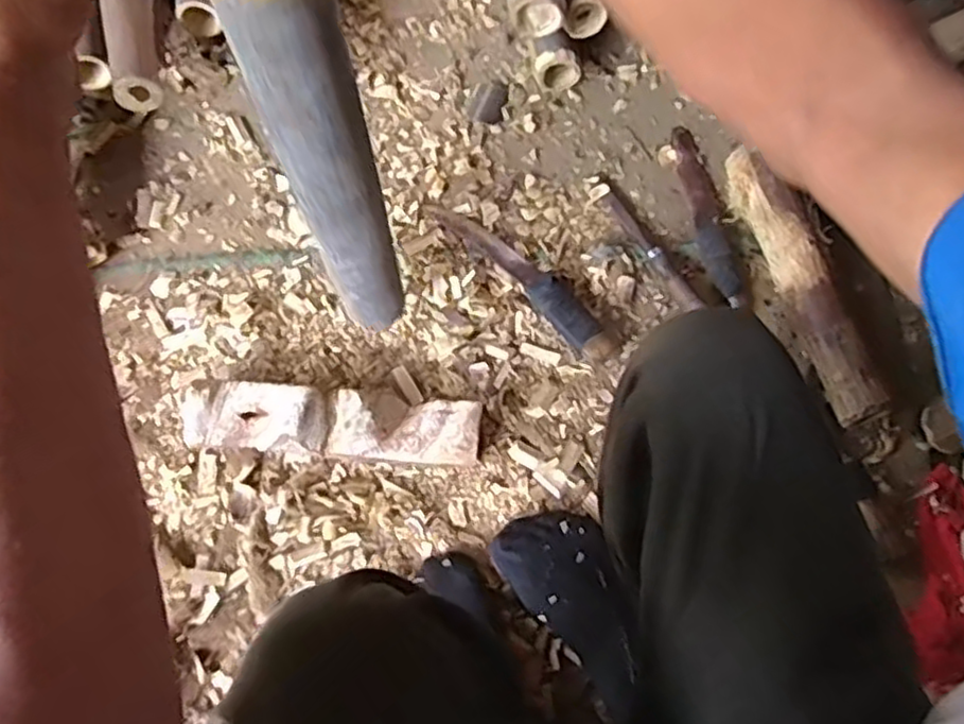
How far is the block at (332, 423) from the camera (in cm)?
77.7
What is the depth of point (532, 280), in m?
0.854
